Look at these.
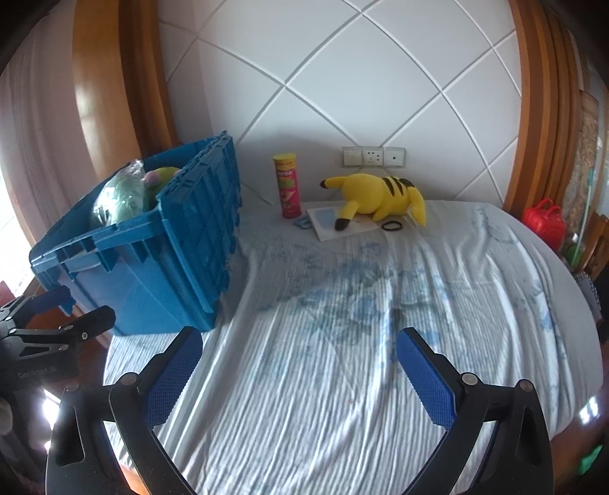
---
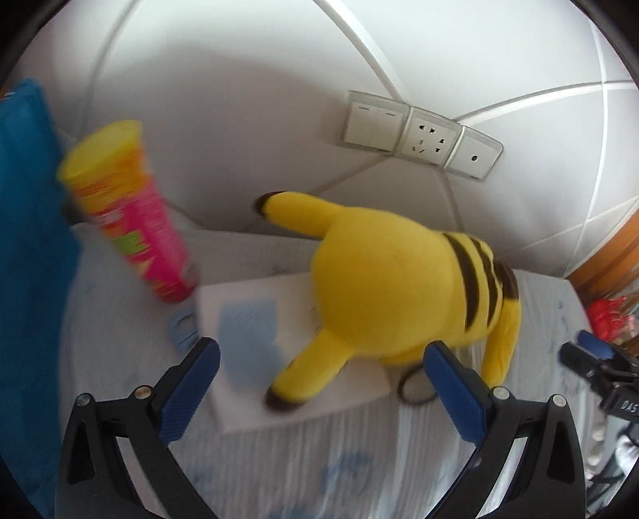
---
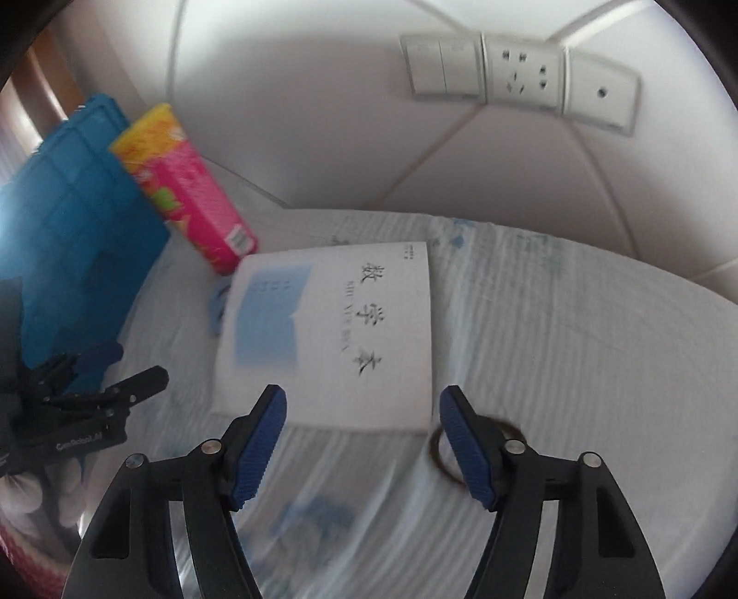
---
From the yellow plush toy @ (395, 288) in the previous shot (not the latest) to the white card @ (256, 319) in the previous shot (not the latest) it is 150 mm.
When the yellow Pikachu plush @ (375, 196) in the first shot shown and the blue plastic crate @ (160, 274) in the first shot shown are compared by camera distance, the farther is the yellow Pikachu plush.
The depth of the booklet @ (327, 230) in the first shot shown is 675 mm.
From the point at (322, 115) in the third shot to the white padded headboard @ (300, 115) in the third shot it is 34 mm.
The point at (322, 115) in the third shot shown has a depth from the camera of 303 mm.
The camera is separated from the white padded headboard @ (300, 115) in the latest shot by 311 mm.
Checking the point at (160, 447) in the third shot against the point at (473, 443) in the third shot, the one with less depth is the point at (473, 443) in the third shot.
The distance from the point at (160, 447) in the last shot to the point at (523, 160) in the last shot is 513 mm.
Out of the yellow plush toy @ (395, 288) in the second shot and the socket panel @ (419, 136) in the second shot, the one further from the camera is the socket panel.
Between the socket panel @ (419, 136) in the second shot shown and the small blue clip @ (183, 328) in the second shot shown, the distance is 391 mm.
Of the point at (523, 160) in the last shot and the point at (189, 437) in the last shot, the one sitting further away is the point at (523, 160) in the last shot.
